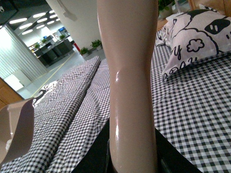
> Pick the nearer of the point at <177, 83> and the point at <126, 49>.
The point at <126, 49>.
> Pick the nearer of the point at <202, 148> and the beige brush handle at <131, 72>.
The beige brush handle at <131, 72>.
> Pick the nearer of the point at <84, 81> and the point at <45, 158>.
The point at <45, 158>.
